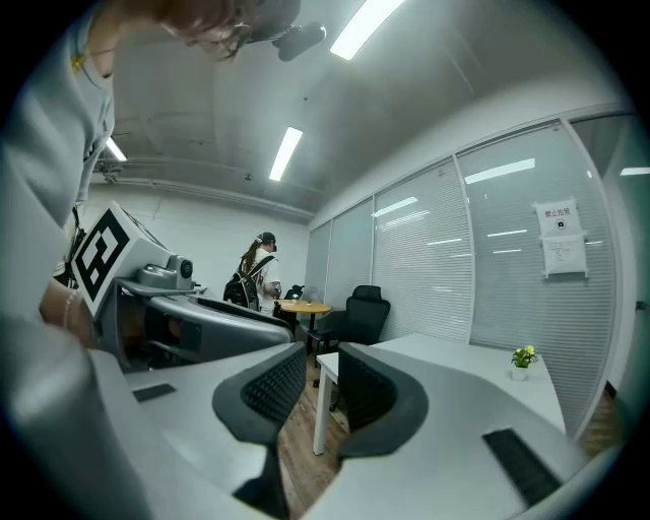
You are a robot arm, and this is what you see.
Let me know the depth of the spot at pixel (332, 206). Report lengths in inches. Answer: 111.9 inches
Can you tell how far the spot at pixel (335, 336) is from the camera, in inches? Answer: 64.1 inches
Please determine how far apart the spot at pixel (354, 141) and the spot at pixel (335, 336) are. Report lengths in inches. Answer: 112.3 inches
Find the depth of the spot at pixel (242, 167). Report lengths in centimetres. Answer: 271.9 centimetres
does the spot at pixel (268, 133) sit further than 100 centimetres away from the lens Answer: yes
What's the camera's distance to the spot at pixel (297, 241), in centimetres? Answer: 354.3 centimetres
